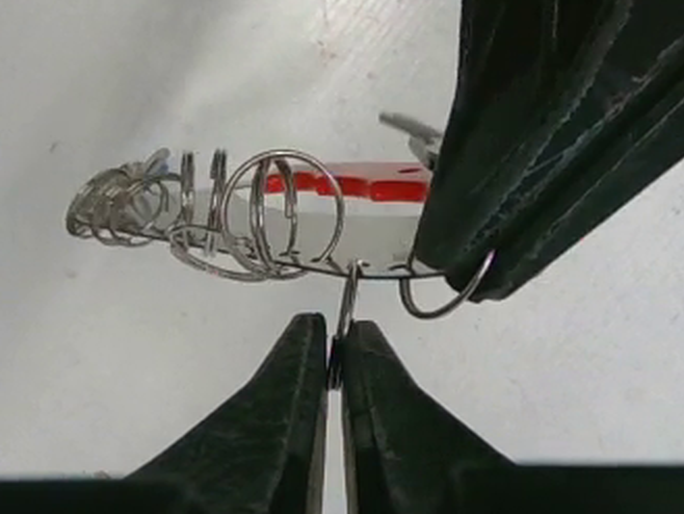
Prompt: Determine whether pixel <537, 115> is located at a distance greater than 0.2m from the camera. Return a boolean.
Response: false

Prompt: Work out how far pixel <464, 386> is from the camera's viewpoint.
Response: 0.418m

Prompt: which one is more distant pixel <173, 319> or pixel <545, 211>
Response: pixel <173, 319>

